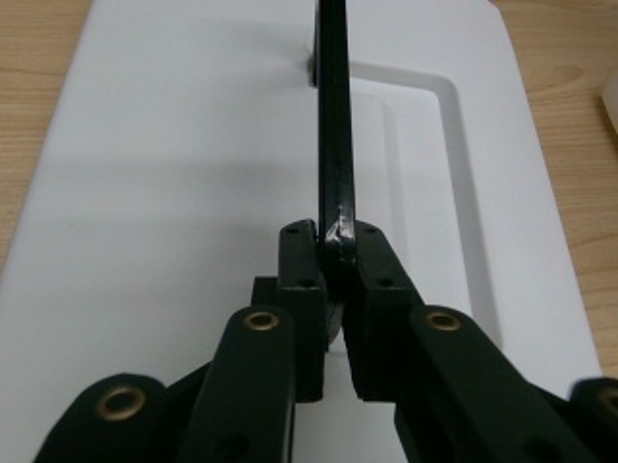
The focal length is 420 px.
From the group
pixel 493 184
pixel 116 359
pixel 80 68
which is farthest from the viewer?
pixel 493 184

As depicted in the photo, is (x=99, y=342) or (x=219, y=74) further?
(x=219, y=74)

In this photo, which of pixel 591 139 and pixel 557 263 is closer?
pixel 557 263

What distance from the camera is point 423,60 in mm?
213

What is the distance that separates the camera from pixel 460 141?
196mm

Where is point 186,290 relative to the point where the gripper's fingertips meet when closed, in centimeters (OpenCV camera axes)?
(-4.6, 1.3, 2.8)

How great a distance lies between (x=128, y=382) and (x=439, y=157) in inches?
6.46

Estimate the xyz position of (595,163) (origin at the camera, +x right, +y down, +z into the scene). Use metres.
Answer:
(0.137, -0.033, 0.208)

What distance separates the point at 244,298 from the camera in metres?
0.145

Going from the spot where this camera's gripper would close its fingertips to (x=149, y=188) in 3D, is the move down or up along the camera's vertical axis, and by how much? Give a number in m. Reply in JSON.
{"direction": "up", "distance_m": 0.024}

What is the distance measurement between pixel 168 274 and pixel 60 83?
9.3 centimetres

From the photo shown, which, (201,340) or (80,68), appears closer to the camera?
(201,340)

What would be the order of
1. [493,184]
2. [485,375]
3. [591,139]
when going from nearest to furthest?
[485,375] < [493,184] < [591,139]

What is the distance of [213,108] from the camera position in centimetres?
17.4

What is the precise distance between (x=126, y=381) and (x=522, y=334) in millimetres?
150

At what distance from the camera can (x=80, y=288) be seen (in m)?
0.135

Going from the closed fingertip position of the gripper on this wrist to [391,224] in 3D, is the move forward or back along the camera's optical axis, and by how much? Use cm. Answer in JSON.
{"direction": "forward", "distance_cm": 5.6}

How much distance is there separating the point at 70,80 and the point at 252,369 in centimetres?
16.0

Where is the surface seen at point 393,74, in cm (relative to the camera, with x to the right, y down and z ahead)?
(4.0, -7.6, 20.4)

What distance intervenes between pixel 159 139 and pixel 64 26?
0.072m

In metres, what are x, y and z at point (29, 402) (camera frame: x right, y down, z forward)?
(-0.083, 0.051, 0.119)

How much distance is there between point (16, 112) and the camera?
0.154m

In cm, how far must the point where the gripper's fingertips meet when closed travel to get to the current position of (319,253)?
2.4

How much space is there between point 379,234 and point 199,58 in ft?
0.422

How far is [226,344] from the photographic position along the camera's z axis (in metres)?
0.066

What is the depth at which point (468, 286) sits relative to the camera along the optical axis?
0.167 meters

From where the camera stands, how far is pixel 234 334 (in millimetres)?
68
